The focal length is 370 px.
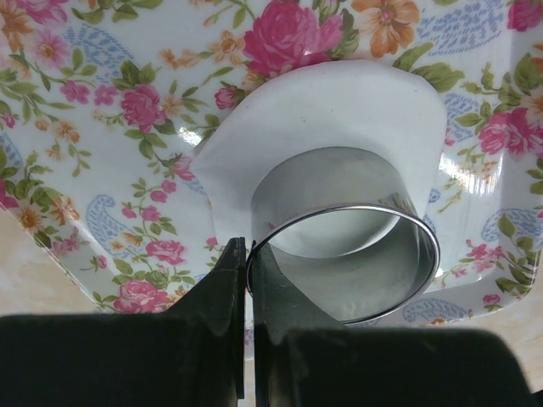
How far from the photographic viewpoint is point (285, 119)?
0.133 metres

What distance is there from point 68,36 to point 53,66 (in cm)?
1.4

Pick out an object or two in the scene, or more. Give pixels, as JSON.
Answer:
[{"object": "ring cutter", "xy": [333, 182]}]

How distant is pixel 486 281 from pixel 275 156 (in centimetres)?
14.3

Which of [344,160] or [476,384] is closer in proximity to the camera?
[476,384]

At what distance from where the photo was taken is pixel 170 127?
14.3cm

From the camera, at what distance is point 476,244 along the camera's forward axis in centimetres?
19.0

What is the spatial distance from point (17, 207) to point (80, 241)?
34mm

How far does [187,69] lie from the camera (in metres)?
0.129

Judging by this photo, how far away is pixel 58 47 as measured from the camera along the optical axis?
12.2cm

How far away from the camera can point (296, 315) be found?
0.035 m

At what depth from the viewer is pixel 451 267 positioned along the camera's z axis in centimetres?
20.0

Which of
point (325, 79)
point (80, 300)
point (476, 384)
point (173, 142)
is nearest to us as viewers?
point (476, 384)

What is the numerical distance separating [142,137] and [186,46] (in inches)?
1.61

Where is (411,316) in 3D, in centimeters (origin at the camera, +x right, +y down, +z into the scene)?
(7.9, 6.4, 21.1)

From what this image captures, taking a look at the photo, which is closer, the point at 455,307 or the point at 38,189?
the point at 38,189

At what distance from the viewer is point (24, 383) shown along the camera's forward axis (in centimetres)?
2.9

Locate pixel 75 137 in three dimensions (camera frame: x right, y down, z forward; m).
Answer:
(-0.080, -0.027, 0.143)
